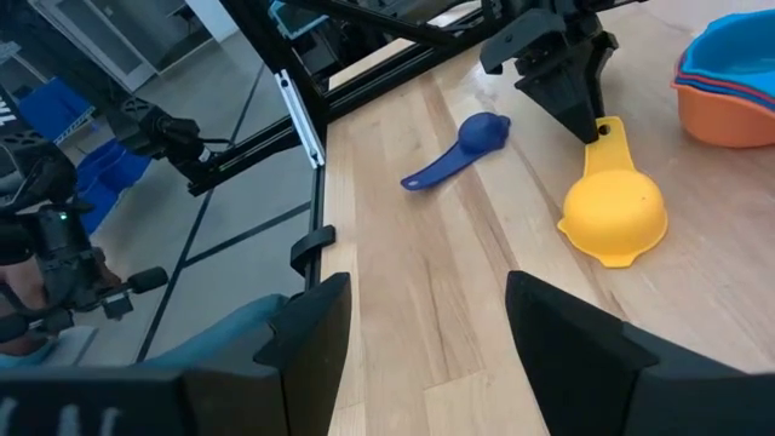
> Sweeping your gaze down the frame from its upper edge, which would you notice first, the smooth yellow plastic measuring cup seen at column 612, row 224 or the orange cup seen at column 724, row 120?
the orange cup
> If a marble started at the smooth yellow plastic measuring cup seen at column 612, row 224 and rolled straight toward the left edge of the photo, would it cross the photo's centre line?
yes
> Is less or more of the orange cup seen at column 724, row 120 found on the photo's left half than on its right half?
less
